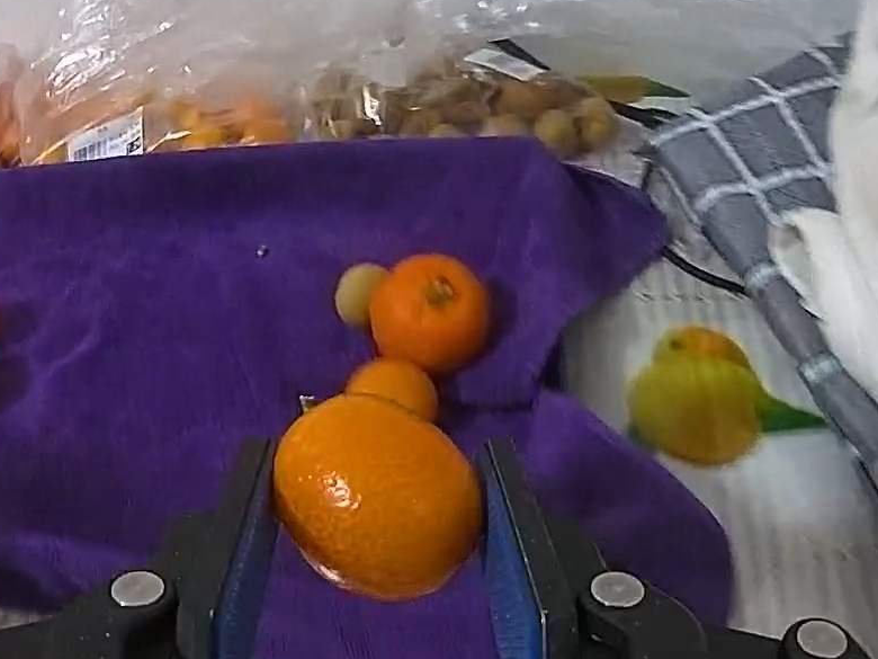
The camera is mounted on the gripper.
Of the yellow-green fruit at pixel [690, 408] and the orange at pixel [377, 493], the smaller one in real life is the orange.
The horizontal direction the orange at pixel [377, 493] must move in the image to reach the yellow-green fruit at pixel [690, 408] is right.
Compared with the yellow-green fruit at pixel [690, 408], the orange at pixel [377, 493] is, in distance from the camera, closer.
